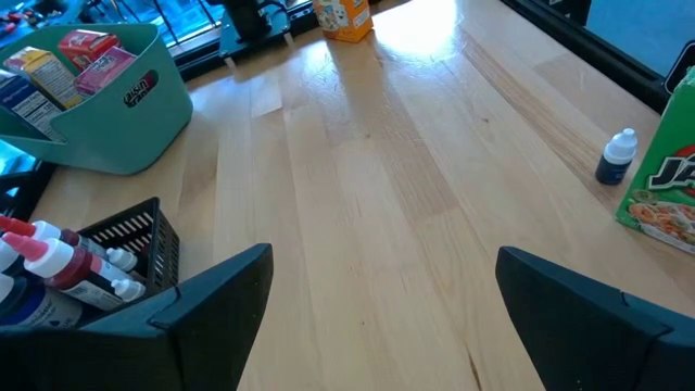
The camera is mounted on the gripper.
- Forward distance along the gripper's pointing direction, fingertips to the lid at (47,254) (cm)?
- About 13.2 centimetres.
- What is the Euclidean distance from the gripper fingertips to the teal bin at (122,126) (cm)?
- About 43.2 centimetres from the teal bin at (122,126).
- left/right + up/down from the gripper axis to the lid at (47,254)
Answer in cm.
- Shift 23.7 centimetres left and 7.2 centimetres down.
